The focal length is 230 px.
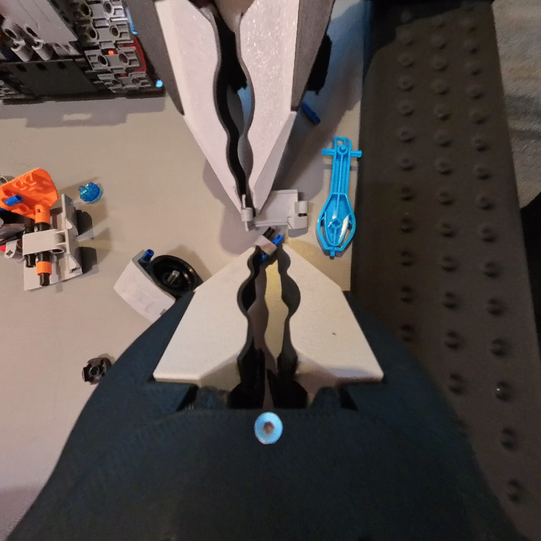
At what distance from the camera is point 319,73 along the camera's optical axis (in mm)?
127

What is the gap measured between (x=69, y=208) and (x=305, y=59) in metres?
0.173

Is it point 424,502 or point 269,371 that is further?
point 269,371

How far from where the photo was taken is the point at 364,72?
0.602 feet

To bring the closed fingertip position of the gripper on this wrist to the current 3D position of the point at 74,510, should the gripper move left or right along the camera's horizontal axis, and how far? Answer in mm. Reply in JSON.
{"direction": "left", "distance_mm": 34}

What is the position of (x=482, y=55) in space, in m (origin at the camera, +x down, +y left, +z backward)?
(-0.159, -0.157, -0.168)

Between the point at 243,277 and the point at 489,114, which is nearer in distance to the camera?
the point at 243,277

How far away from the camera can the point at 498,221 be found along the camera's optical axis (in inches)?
5.44

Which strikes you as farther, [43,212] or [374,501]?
[43,212]

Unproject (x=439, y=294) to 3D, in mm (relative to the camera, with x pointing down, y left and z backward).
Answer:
(14, -97, -130)

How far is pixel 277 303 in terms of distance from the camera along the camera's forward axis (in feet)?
0.504

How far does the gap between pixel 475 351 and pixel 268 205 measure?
0.148 metres

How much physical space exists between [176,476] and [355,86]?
0.262 m

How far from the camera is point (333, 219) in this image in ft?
0.511

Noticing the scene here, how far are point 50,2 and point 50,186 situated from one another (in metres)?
0.108

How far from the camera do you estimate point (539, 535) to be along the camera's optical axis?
10.2cm

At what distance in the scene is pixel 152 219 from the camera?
0.174m

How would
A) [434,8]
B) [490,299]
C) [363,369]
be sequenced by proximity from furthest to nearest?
[434,8] → [490,299] → [363,369]

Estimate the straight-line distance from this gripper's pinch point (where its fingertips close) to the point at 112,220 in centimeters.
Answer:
12.6

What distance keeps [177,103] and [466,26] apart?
23.0cm

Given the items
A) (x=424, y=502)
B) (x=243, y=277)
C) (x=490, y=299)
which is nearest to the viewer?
(x=424, y=502)

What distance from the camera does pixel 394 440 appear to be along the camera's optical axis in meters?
0.047

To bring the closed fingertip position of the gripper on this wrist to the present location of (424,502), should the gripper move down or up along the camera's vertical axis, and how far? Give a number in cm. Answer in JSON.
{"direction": "down", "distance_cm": 5.6}

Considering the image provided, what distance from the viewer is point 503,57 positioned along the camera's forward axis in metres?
1.144

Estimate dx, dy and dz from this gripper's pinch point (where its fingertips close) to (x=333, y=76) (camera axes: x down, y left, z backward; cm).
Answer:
(-15.2, -5.4, -4.5)

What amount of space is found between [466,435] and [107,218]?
0.260 m

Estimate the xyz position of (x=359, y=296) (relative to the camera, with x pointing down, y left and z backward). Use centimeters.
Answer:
(1.6, -5.5, -14.0)
